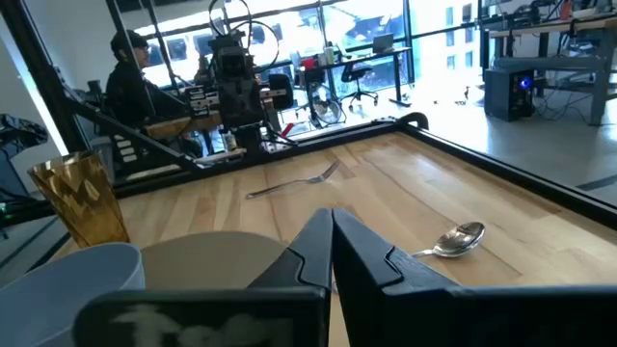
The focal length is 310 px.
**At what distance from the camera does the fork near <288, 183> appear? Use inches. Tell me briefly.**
Measured from the camera, the fork near <288, 183> is 24.2 inches away.

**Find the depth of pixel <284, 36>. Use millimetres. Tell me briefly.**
The z-distance from the camera to pixel <284, 36> is 4386 millimetres.

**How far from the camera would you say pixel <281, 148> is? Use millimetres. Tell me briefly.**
The estimated depth of pixel <281, 148> from the camera is 767 millimetres.

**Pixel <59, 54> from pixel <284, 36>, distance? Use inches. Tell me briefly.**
The estimated distance from pixel <284, 36> to pixel <59, 54> is 108.2 inches.

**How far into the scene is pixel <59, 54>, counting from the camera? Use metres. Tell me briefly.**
Pixel <59, 54> appears at a camera distance of 3.646 metres.

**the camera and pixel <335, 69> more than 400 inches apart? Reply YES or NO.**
NO

